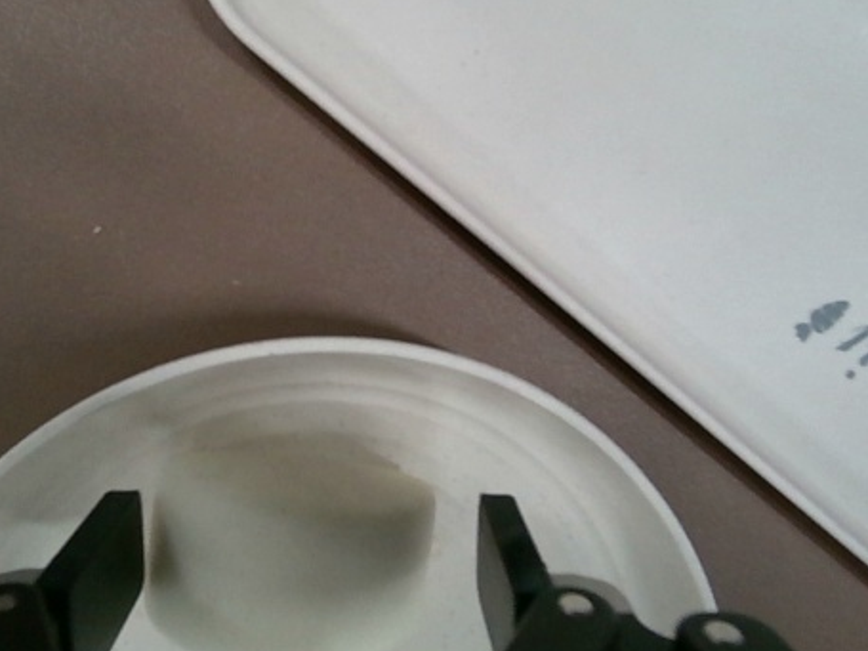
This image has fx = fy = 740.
The gripper tips — how far from the tray at (651, 39)? [cm]

Approx. 14.7 centimetres.

What do the fingertips have to move, sideways, up/down and forward/back, to reach the plate at (466, 426)? [cm]

3.6 centimetres right, 2.5 centimetres up, 1.1 centimetres forward.

